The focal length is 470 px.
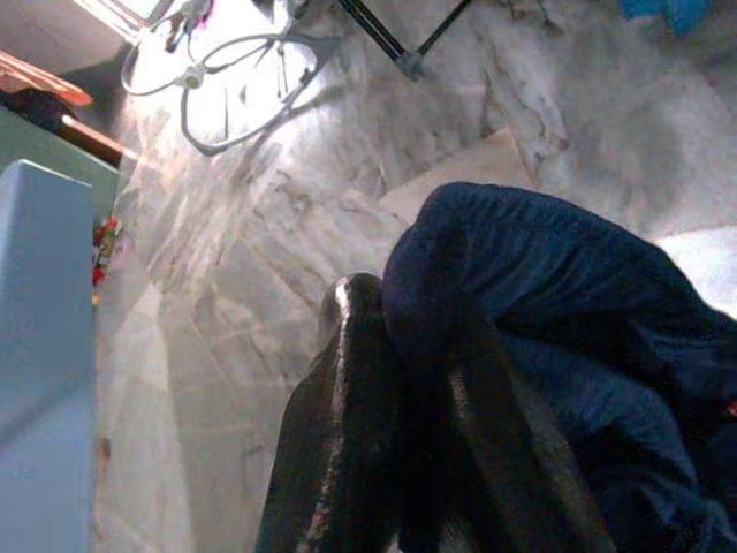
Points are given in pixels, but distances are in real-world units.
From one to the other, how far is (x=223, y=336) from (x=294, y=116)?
691mm

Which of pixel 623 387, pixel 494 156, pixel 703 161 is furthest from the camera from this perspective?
pixel 494 156

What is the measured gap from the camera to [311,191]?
1243mm

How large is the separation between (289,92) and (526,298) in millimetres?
1522

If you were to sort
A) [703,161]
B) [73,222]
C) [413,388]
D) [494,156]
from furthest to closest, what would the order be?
[494,156], [703,161], [73,222], [413,388]

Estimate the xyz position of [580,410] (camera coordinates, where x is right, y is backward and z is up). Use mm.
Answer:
(43, -95, -28)

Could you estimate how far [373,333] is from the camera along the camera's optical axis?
0.216 ft

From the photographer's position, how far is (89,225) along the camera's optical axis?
307 mm

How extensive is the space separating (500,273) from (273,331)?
43.59 inches

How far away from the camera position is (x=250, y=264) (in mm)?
1300

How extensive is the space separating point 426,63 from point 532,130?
0.384m

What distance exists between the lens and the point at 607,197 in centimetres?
76.7

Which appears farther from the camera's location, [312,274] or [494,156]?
[312,274]

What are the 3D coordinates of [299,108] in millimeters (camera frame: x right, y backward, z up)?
(-218, -1413, 507)

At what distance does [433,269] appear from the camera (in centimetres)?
6.8

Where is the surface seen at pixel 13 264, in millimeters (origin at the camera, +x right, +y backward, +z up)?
(-193, -248, 6)

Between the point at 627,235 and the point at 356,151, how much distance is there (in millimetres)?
1142

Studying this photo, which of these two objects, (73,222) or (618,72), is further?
(618,72)

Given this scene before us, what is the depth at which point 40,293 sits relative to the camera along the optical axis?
250 millimetres

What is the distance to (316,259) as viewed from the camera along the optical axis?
3.741 ft

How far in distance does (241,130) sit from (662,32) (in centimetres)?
123.9

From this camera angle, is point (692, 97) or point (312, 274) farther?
point (312, 274)

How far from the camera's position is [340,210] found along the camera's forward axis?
114.8cm
